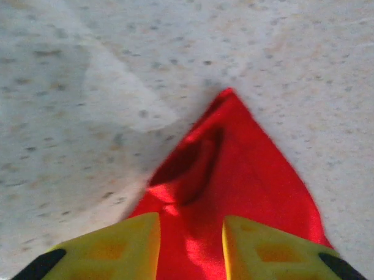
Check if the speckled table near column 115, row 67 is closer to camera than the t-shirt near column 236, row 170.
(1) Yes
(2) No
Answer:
1
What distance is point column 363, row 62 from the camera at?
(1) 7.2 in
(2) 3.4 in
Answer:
1
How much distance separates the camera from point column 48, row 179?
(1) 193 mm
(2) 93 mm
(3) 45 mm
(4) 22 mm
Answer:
2
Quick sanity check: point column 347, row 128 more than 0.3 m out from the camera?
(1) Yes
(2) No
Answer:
2
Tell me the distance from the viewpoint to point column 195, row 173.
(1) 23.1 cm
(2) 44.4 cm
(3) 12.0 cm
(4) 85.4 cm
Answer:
3
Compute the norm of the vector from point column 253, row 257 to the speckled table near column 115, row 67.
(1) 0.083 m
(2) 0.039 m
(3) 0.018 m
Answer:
1
